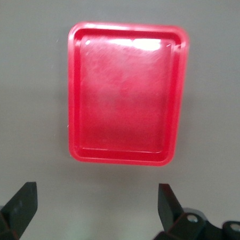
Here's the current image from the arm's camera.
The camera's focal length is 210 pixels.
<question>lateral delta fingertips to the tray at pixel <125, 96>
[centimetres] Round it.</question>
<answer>right by 4</answer>
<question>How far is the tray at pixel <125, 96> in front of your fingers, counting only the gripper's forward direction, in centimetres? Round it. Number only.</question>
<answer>36</answer>
